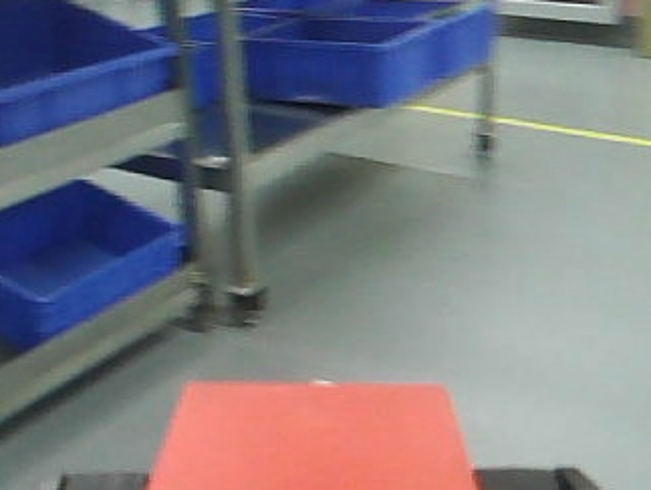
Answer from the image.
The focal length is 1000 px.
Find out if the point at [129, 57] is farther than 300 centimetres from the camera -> no
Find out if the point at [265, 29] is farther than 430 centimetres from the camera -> no
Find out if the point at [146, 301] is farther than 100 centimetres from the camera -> yes
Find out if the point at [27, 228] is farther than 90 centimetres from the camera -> yes
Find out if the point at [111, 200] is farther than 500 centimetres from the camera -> no
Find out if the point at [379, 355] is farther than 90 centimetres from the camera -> yes
